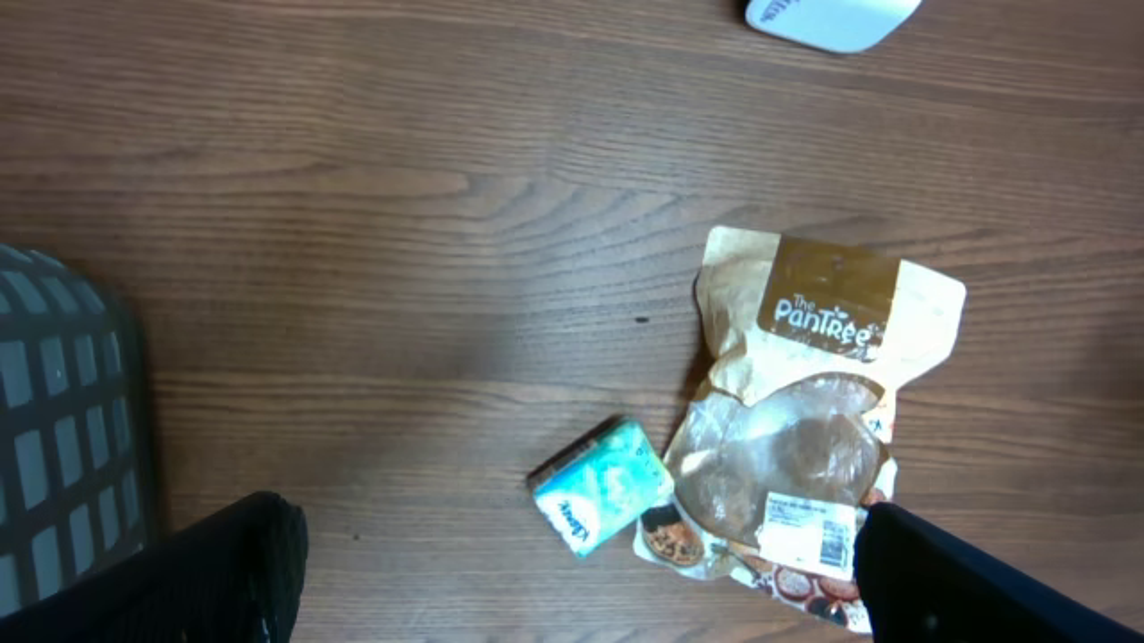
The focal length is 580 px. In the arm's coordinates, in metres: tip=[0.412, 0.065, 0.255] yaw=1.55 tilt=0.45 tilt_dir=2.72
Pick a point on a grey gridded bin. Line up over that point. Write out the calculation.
Grey gridded bin: at (77, 474)
Going straight down, the gripper lands at: (493, 360)
Gap right in the picture ≈ -0.171 m
Gap up in the picture ≈ -0.035 m
Picture right, in the arm's axes = (cos(yaw), sin(yaw)) = (cos(1.55), sin(1.55)) = (0.021, 1.000)
Picture up, in the arm's axes = (-sin(yaw), cos(yaw)) = (-1.000, 0.021)
Move = gap right × picture right + gap up × picture up = -0.171 × (0.021, 1.000) + (-0.035) × (-1.000, 0.021) = (0.031, -0.172) m
Target = tip + move = (0.412, 0.065) + (0.031, -0.172) = (0.443, -0.107) m
Length of the move = √(0.031² + (-0.172)²) = 0.175 m
Lined up already (within 0.02 m)? 0.175 ≥ 0.02, so no
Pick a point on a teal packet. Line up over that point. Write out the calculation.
Teal packet: at (605, 479)
Going straight down, the gripper lands at: (493, 360)
Gap right in the picture ≈ 0.063 m
Gap up in the picture ≈ -0.068 m
Picture right, in the arm's axes = (cos(yaw), sin(yaw)) = (cos(1.55), sin(1.55)) = (0.021, 1.000)
Picture up, in the arm's axes = (-sin(yaw), cos(yaw)) = (-1.000, 0.021)
Move = gap right × picture right + gap up × picture up = 0.063 × (0.021, 1.000) + (-0.068) × (-1.000, 0.021) = (0.069, 0.062) m
Target = tip + move = (0.412, 0.065) + (0.069, 0.062) = (0.481, 0.127) m
Length of the move = √(0.069² + 0.062²) = 0.093 m
Lined up already (within 0.02 m)? 0.093 ≥ 0.02, so no
